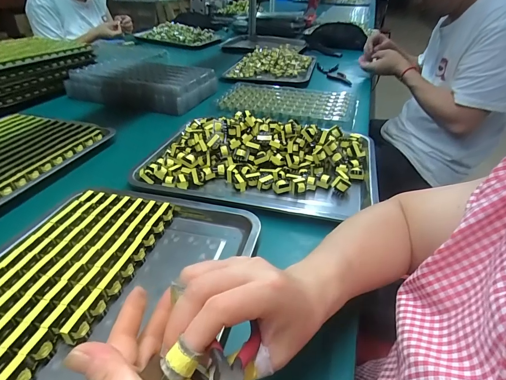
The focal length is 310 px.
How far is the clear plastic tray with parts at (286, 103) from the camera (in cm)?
82.2
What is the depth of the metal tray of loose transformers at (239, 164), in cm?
54.2
